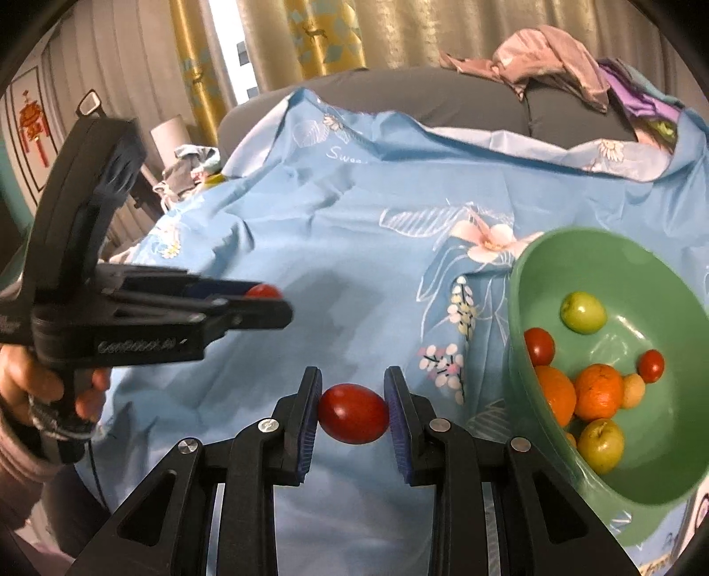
- What distance is the point at (x=552, y=243) from the camera at? Use m. Answer in JSON.
- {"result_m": 0.152}
- what is distance of the point at (x=309, y=103) to the camera
Use m. Answer in JSON.
- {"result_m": 0.467}
- Distance from camera to the point at (x=362, y=332): does it exceed 0.1 m? Answer in JSON.
- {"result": true}
- I need the depth offset of the point at (x=500, y=137) relative to the point at (x=343, y=534), please. Use m. Answer in JSON.
- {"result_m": 0.278}
- Need depth of the point at (x=312, y=227) from the camera. Use m. Answer in JSON.
- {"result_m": 0.314}
